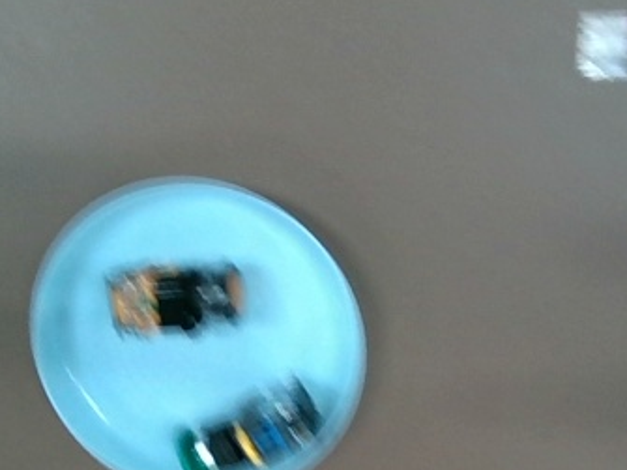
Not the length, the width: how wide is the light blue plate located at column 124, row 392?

19.1 cm

